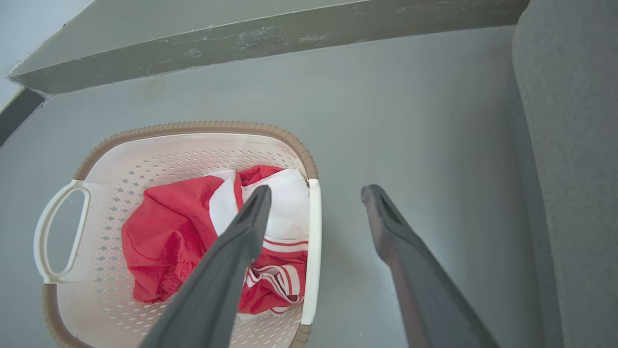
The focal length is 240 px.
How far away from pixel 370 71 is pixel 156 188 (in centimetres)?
36.7

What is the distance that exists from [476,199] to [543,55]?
17.7cm

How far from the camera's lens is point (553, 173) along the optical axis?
0.192 meters

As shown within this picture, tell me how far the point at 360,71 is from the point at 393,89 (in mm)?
63

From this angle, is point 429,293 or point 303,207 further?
point 303,207

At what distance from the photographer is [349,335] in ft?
0.993

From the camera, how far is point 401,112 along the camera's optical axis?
1.206ft

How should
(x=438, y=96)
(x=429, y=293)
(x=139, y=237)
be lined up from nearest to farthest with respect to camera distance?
(x=429, y=293)
(x=139, y=237)
(x=438, y=96)

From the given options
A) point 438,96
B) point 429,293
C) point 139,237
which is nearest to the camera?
point 429,293

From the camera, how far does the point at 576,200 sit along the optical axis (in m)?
0.175

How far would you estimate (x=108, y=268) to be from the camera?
29.1cm

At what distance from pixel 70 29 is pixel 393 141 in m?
0.815

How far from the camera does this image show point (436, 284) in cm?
6.4

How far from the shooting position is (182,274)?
27.9cm

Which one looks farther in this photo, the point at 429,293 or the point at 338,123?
the point at 338,123

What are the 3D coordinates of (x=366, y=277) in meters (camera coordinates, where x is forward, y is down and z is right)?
(0.319, 0.142, 0.076)

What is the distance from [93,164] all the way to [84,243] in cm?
9.6

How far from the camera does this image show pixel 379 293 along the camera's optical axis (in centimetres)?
31.2

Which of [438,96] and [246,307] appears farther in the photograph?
[438,96]

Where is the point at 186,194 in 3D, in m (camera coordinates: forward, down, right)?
(0.293, 0.027, -0.153)

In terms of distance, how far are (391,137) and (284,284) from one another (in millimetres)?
254

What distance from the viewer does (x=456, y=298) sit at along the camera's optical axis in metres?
0.060

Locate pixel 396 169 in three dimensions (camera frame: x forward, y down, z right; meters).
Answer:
(0.343, -0.004, 0.125)
